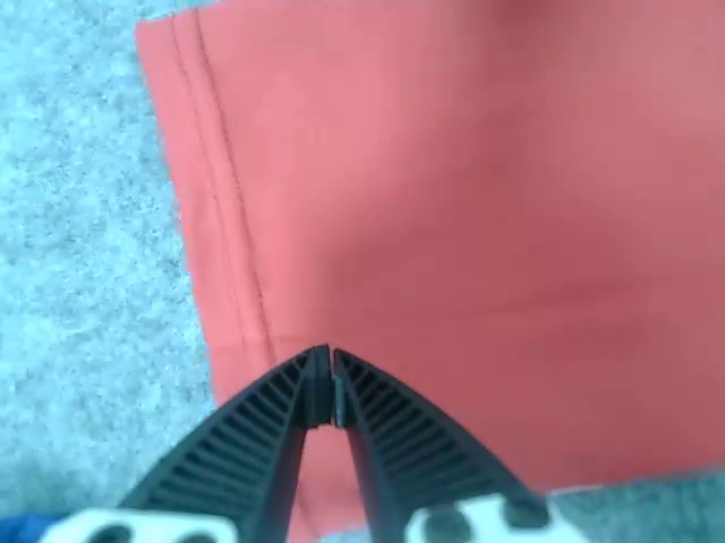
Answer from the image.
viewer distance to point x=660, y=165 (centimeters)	13.9
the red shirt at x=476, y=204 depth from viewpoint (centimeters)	14.4
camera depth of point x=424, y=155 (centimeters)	14.7
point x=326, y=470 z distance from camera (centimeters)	14.4
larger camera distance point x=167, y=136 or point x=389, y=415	point x=167, y=136
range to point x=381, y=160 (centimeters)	14.8
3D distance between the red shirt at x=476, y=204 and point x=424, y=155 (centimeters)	2.0
